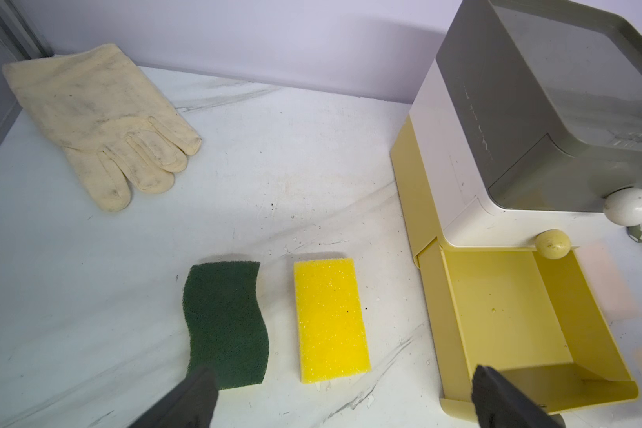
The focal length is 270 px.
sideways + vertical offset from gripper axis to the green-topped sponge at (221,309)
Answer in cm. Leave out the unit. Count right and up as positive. (-12.1, -9.0)
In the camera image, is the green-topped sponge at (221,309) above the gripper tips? yes
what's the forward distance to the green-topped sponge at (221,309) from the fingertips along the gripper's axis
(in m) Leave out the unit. 0.133
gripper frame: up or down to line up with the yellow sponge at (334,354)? down
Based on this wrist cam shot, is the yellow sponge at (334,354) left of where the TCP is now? yes
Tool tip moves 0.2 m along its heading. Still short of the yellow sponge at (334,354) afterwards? no
